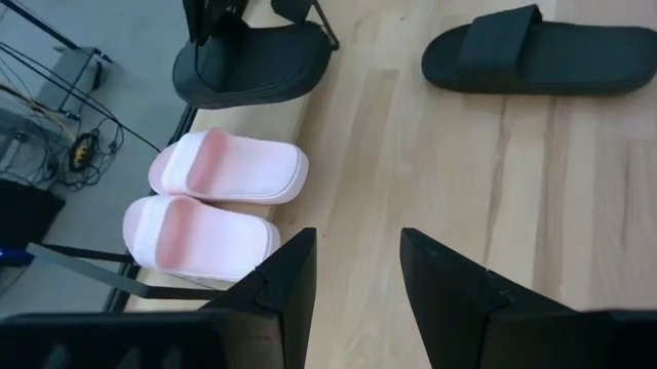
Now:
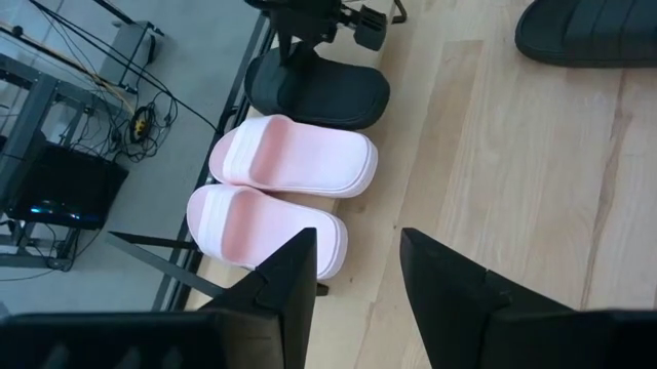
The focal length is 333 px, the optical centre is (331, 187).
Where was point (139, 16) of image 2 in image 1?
[82, 42]
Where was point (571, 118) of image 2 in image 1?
[467, 134]
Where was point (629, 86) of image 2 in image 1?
[508, 109]
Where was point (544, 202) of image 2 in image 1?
[448, 204]
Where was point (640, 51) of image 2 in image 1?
[509, 81]
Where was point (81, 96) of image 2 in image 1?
[13, 122]
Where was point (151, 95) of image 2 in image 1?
[95, 122]
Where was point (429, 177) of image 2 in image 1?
[354, 187]
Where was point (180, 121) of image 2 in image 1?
[126, 148]
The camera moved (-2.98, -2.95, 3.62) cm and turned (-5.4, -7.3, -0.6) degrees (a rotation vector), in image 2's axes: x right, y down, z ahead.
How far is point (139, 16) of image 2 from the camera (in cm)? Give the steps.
In image 1: (82, 42)
Lens distortion: small
Corrected for the turn = (82, 42) rotated by (5.4, 7.3, 0.6) degrees = (135, 15)
Parallax in x = 135 - 139 = -4 px, too small to triangulate
Depth ≈ 276.3 cm
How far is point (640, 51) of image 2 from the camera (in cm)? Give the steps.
In image 1: (509, 81)
Lens distortion: small
Corrected for the turn = (509, 81) rotated by (5.4, 7.3, 0.6) degrees = (578, 37)
Parallax in x = 578 - 640 = -62 px
Pixels from centre = 578 - 331 = 247 px
Depth = (focal length × move right - pixels from centre × move ahead) / parallax = (333 × (-2.98) - 247 × 3.62) / (-62) = (-992.34 - 894.14) / (-62) = -1886.48 / (-62) = 30.4 cm
